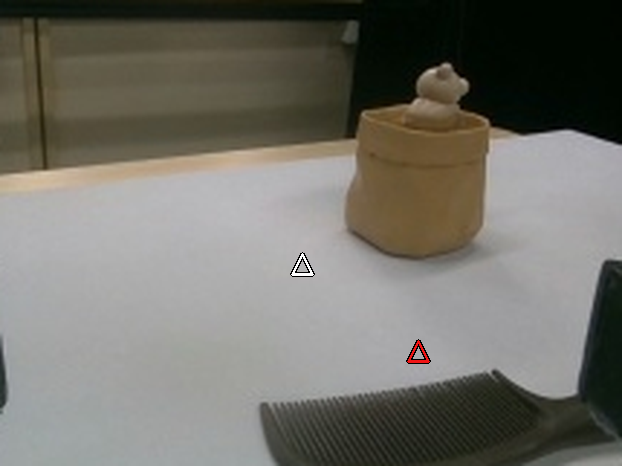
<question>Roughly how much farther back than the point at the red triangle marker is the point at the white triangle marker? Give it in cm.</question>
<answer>Relative to the camera, the point at the white triangle marker is deeper than the point at the red triangle marker by 6.7 cm.</answer>
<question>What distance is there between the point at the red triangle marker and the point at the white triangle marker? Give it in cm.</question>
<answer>From the point at the red triangle marker to the point at the white triangle marker it is 9.4 cm.</answer>
